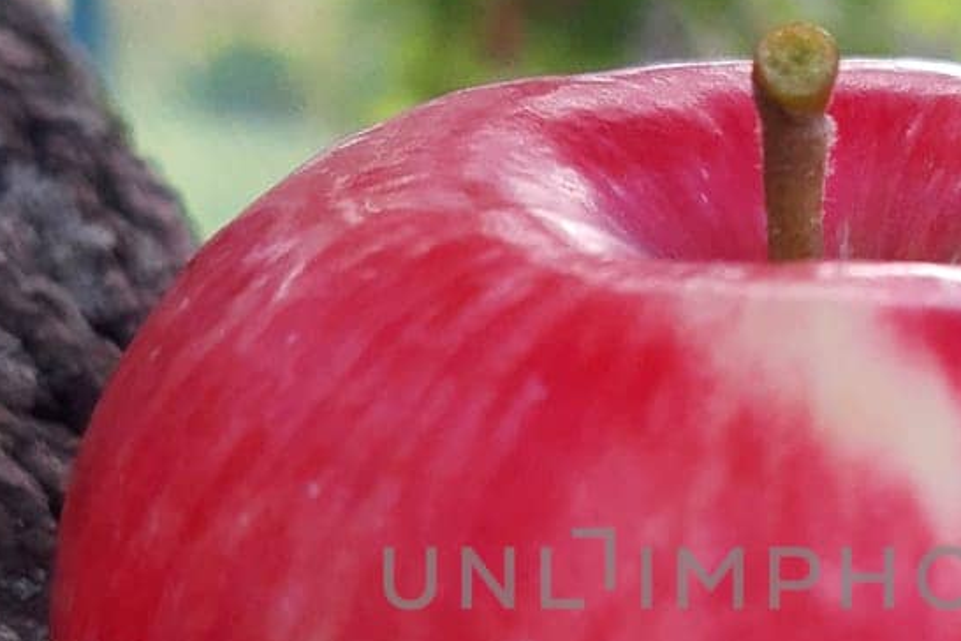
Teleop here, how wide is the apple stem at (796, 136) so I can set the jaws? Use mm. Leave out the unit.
4

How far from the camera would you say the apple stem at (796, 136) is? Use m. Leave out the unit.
0.133

